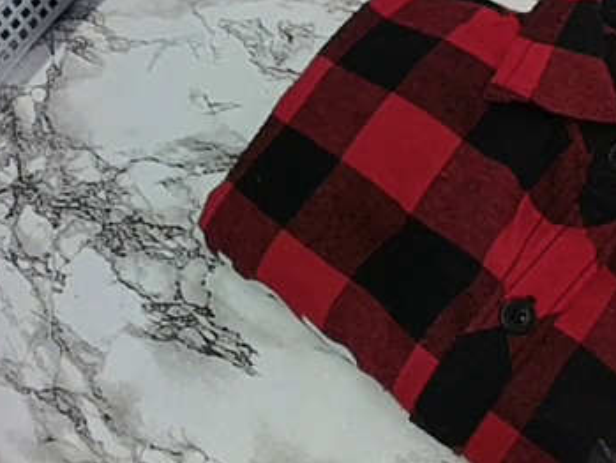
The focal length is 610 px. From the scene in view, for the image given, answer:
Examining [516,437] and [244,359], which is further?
[244,359]

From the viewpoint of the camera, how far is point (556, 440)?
7.17 inches

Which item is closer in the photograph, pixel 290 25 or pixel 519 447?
pixel 519 447

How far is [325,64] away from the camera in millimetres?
281

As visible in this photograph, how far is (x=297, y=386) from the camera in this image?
25.6 cm

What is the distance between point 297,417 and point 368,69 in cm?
15.6

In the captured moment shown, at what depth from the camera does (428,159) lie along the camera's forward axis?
24.3 centimetres

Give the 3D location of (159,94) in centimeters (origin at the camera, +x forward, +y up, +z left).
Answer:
(35.1, 8.1, 8.9)

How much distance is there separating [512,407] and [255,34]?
0.26 meters

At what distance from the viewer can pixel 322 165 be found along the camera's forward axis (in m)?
0.26

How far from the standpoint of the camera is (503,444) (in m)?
0.19

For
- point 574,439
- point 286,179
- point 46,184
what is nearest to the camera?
point 574,439

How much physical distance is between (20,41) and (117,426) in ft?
0.92

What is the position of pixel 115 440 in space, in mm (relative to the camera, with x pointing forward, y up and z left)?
(265, -99, 90)

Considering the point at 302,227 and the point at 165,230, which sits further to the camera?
the point at 165,230

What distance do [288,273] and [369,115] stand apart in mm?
75

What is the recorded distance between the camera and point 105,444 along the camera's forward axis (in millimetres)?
266

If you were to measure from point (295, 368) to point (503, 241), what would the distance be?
10.5cm

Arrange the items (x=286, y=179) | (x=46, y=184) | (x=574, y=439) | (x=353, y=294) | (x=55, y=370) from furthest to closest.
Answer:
(x=46, y=184) > (x=55, y=370) > (x=286, y=179) > (x=353, y=294) > (x=574, y=439)

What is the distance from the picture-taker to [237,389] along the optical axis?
262mm

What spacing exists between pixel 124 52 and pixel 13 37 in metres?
0.09

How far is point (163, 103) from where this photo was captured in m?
0.35

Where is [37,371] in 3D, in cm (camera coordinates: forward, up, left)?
(29.2, -7.4, 14.1)
